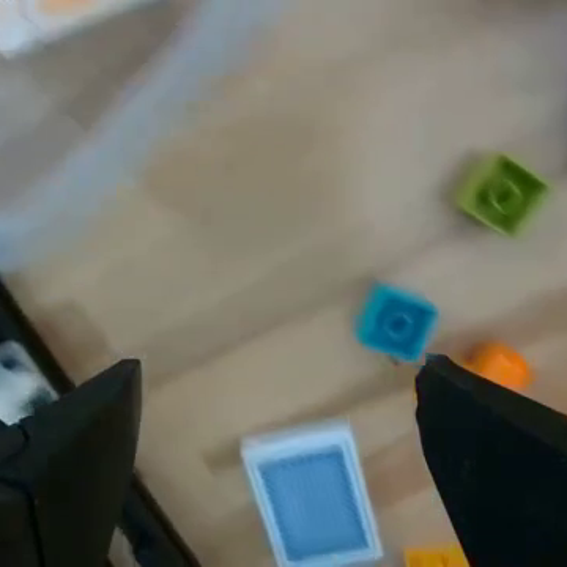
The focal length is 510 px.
Operator: Work out how far the gripper fingertips are from the card. Use inches. Round it. Return JSON.
Robot: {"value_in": 9}
